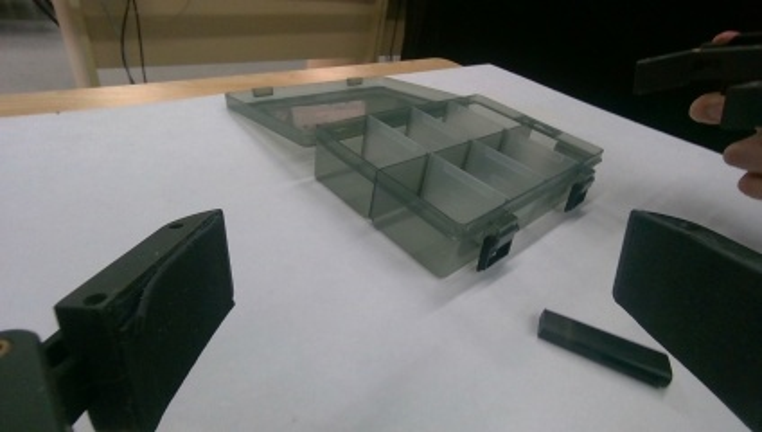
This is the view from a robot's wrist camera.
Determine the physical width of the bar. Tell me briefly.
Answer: 16 mm, roughly.
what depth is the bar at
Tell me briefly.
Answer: Maybe 193 mm.
